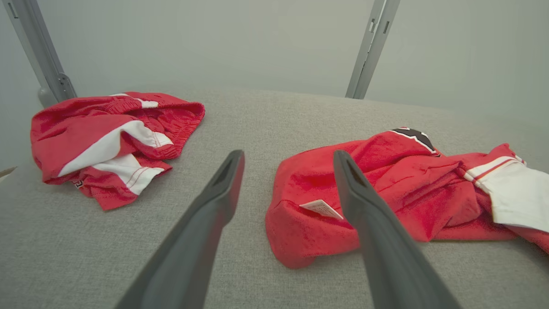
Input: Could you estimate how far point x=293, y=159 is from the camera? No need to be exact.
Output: About 24 cm from the camera.
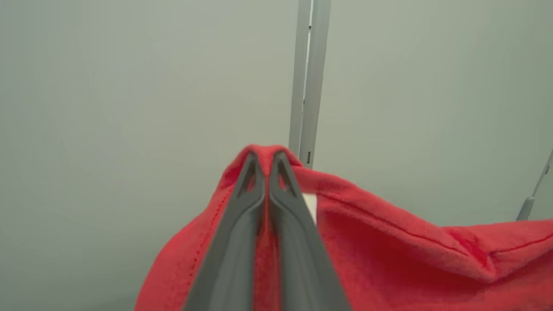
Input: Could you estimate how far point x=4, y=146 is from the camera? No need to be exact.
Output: About 43 cm from the camera.
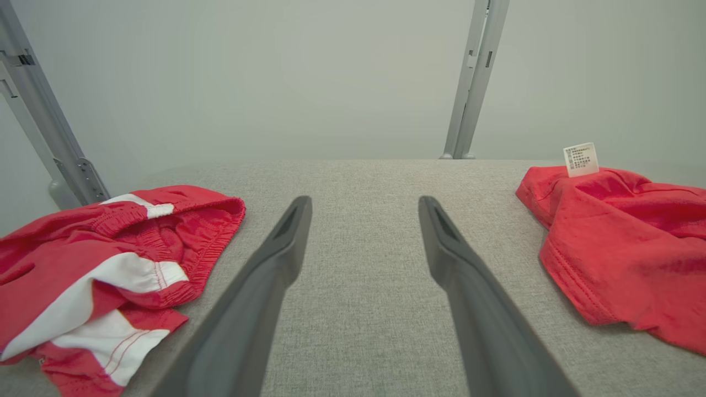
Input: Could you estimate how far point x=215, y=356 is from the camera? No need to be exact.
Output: About 5 cm from the camera.
